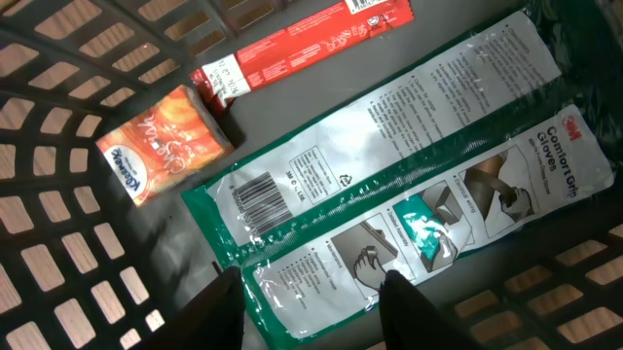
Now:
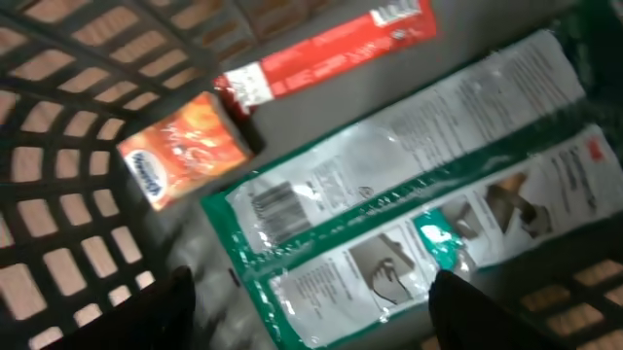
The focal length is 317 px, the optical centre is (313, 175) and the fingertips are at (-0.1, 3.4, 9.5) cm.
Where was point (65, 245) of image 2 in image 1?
[44, 242]
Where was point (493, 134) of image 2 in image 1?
[470, 118]
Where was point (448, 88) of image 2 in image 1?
[425, 74]
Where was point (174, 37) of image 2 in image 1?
[144, 30]
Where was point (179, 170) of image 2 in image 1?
[158, 165]
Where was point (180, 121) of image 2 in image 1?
[157, 115]
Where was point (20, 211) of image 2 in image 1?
out of view
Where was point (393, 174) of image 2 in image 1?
[372, 161]
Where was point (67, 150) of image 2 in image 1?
[45, 147]
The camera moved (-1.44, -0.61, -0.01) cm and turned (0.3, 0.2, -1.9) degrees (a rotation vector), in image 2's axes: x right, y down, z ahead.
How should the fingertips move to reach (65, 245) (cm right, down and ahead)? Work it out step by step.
Match in image 1: (44, 242)
Lens distortion: small
Corrected for the turn = (44, 242) rotated by (-0.3, -0.2, 1.9) degrees = (40, 235)
Parallax in x = 40 - 65 = -25 px
Pixels from centre = 40 - 313 = -273 px
Depth = (focal length * move right - pixels from centre * move ahead) / parallax = (317 * (-1.44) - (-273) * (-0.01)) / (-25) = (-456.48 - 2.73) / (-25) = -459.21 / (-25) = 18.4 cm
Right of the camera ~ -14.6 cm
Down from the camera ~ 4.1 cm
From the fingertips = (right, down, depth) - fingertips = (-14.6, 4.1, 18.4) - (-0.1, 3.4, 9.5) = (-14.5, 0.7, 8.9) cm
If I closed now, would that point be between the fingertips? no
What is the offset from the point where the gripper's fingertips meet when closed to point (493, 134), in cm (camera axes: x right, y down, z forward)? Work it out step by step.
Match in image 1: (470, 118)
Lens distortion: small
Corrected for the turn = (470, 118) rotated by (-0.3, -0.2, 1.9) degrees = (470, 125)
Parallax in x = 470 - 493 = -23 px
Pixels from centre = 470 - 313 = 157 px
Depth = (focal length * move right - pixels from centre * move ahead) / parallax = (317 * (-1.44) - 157 * (-0.01)) / (-23) = (-456.48 - (-1.57)) / (-23) = -454.91 / (-23) = 19.8 cm
Right of the camera = (x - centre x) * depth / focal length = (493 - 313) * 19.8 / 317 = 11.2 cm
Down from the camera = (y - centre y) * depth / focal length = (134 - 175) * 19.8 / 317 = -2.6 cm
From the fingertips = (right, down, depth) - fingertips = (11.2, -2.6, 19.8) - (-0.1, 3.4, 9.5) = (11.3, -6.0, 10.3) cm
If I closed now, would that point be between the fingertips? no
